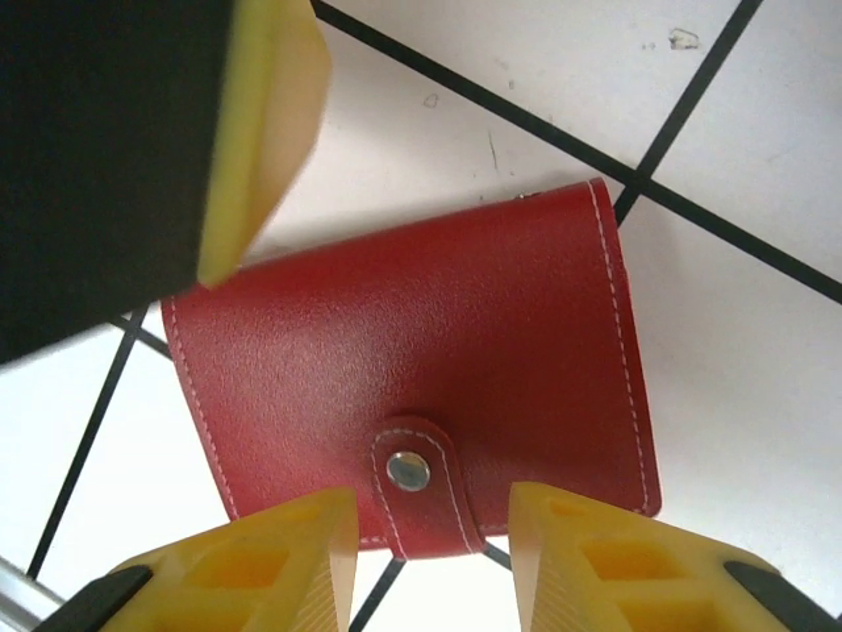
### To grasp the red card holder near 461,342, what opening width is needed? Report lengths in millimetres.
103 millimetres.

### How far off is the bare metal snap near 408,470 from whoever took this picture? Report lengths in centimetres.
11.3 centimetres.

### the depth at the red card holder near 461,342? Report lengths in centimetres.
11.0 centimetres.

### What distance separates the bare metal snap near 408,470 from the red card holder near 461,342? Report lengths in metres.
0.030 metres.

